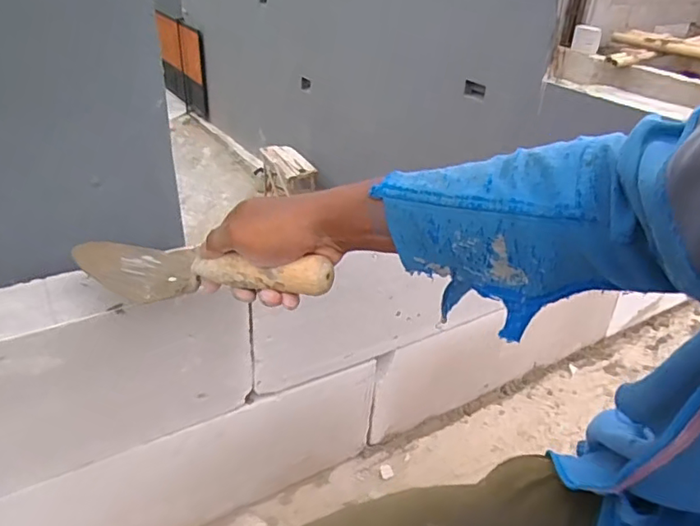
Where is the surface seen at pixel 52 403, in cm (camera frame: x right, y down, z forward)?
(-31.2, 14.7, 58.9)

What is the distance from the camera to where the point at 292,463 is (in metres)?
0.861

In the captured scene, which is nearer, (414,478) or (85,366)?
(85,366)

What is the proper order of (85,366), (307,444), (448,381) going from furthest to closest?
(448,381), (307,444), (85,366)

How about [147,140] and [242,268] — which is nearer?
[242,268]

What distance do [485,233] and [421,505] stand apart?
26.6cm

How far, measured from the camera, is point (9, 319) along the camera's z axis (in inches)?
21.66

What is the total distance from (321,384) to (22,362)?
0.382 meters

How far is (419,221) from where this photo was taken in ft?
1.426

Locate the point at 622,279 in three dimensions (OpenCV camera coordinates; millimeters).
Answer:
(195, 12, 401)

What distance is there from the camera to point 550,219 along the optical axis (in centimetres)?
39.3

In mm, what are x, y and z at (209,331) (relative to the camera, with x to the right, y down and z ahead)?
(-162, 79, 645)

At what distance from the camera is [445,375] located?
3.190 ft

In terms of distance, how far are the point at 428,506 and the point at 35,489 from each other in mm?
437

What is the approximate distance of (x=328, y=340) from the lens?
767mm

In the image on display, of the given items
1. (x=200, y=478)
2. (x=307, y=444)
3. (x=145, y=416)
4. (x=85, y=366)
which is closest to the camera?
(x=85, y=366)

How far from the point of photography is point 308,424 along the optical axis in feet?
2.739

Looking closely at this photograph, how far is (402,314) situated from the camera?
2.698ft

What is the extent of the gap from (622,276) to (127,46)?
0.581 metres

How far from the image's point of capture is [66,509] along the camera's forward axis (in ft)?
2.163

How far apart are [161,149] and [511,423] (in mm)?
756

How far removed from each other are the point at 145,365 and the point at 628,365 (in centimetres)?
99.9

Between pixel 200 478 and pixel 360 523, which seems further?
pixel 200 478
